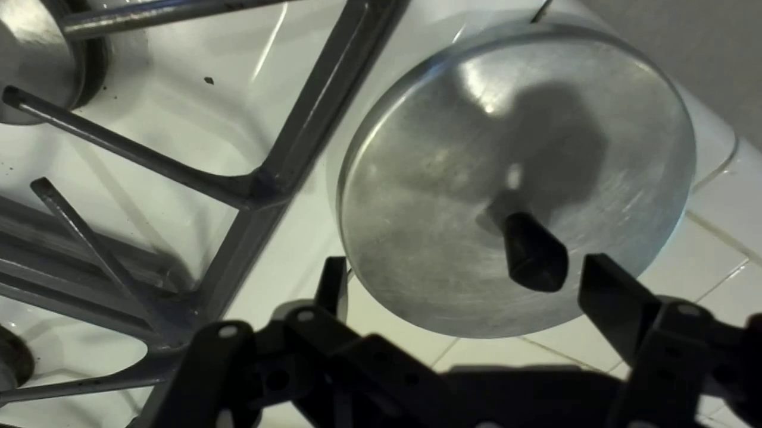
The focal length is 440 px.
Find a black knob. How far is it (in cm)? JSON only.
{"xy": [536, 252], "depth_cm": 16.3}
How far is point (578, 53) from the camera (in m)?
0.155
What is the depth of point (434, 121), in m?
0.164
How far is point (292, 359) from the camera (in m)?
0.113
